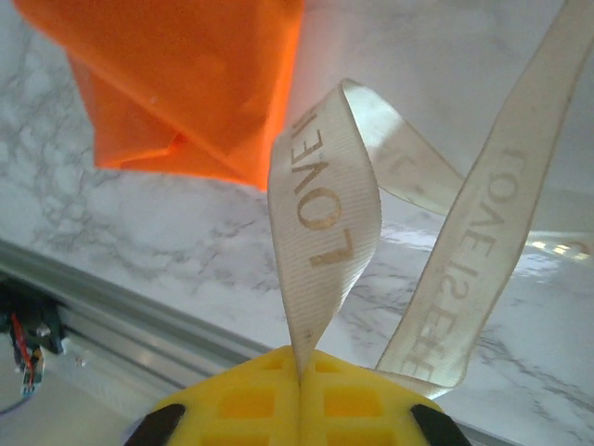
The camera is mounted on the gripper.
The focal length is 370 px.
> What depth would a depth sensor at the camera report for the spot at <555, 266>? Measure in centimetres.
14.0
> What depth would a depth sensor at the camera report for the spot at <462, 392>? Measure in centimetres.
17.8
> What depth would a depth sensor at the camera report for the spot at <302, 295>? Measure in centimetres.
8.3
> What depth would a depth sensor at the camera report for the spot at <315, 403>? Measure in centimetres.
6.5
